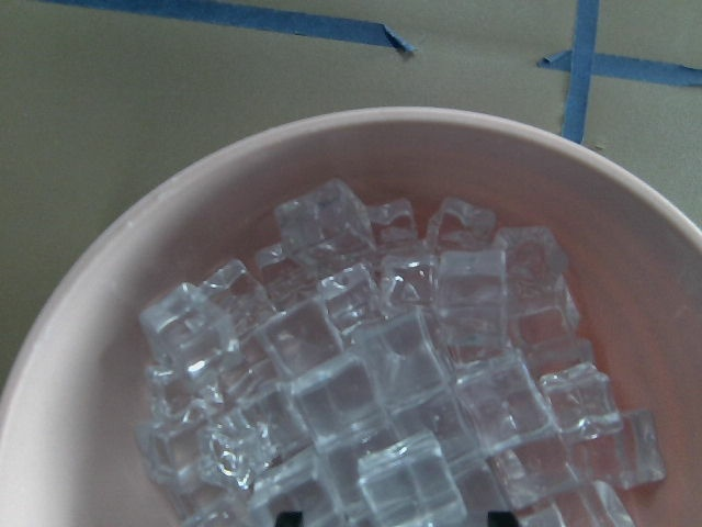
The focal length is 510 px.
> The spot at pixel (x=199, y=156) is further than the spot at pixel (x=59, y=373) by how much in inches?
Looks like 3.7 inches.
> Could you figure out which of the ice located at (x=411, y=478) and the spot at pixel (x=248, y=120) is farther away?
It would be the spot at pixel (x=248, y=120).
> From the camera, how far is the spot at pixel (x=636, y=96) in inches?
Maybe 9.0 inches.
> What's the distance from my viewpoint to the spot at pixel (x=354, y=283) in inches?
6.4 inches or so.
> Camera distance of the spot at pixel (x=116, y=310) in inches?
5.5 inches or so.
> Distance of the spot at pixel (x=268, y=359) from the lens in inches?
Around 6.4 inches.
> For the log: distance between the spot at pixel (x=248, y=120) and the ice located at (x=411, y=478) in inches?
Best guess: 6.3 inches.
